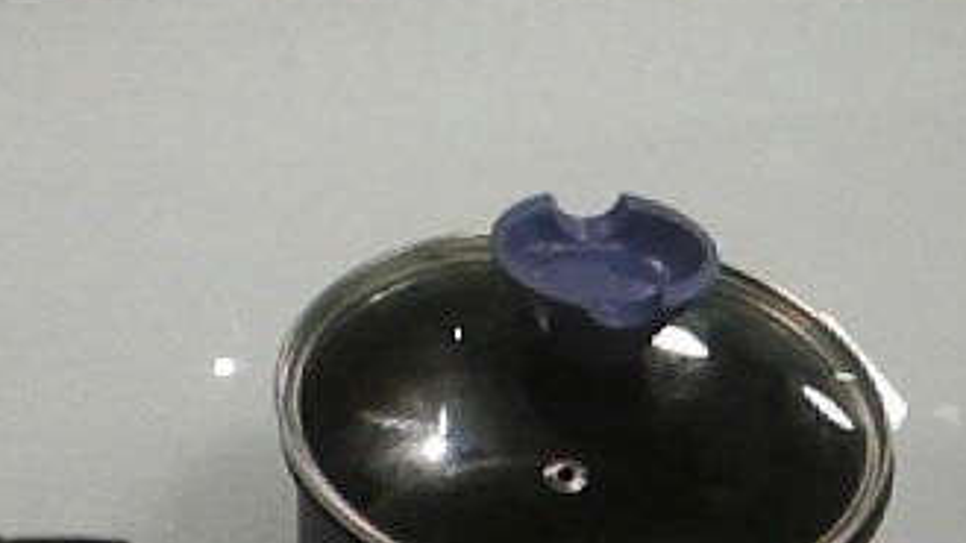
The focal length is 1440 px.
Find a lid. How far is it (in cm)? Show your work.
Pixel: (433, 333)
Endpoints: (280, 407), (879, 407)
Span in the image = 879 - 280 = 599 px
Real span ~ 16.5 cm
Depth = focal length * real span / span in the image = 1440 * 16.5 / 599 = 39.7 cm
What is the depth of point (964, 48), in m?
0.88
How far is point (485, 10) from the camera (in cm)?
86.5
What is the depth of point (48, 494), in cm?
48.0
